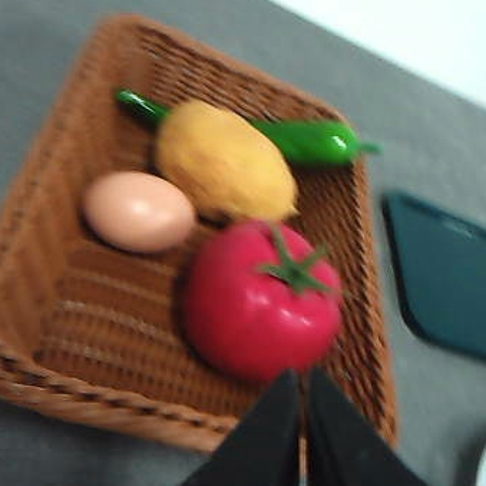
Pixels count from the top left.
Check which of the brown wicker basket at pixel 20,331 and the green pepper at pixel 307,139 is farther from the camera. The green pepper
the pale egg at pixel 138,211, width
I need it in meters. 0.06 meters
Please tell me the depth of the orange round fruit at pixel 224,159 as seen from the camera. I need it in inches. 15 inches
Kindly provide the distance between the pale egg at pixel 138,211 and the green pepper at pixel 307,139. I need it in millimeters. 141 millimeters
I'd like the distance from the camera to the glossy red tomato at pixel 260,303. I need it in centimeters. 30 centimeters
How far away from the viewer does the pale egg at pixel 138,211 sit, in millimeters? 337 millimeters
